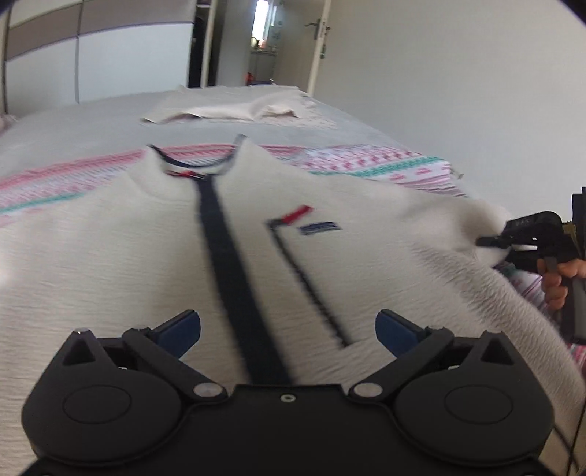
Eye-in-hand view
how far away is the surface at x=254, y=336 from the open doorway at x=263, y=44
The distance separating the open doorway at x=263, y=44 and the surface at x=254, y=336 is roughly 3946 mm.

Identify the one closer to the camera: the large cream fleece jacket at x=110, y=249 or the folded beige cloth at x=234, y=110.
Looking at the large cream fleece jacket at x=110, y=249 and the folded beige cloth at x=234, y=110, what sits nearer the lens is the large cream fleece jacket.

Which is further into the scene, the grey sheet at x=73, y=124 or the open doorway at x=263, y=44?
In this photo, of the grey sheet at x=73, y=124 and the open doorway at x=263, y=44, the more distant one is the open doorway.

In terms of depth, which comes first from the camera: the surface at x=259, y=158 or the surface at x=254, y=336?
In the depth comparison of the surface at x=259, y=158 and the surface at x=254, y=336, the closer one is the surface at x=254, y=336.

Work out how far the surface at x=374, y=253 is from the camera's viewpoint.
The camera is separated from the surface at x=374, y=253 by 273 mm.

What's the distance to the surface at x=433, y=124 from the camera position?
From where the picture was taken, the surface at x=433, y=124 is about 1088 mm away.

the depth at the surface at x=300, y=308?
Looking through the camera, the surface at x=300, y=308 is about 208 mm away.

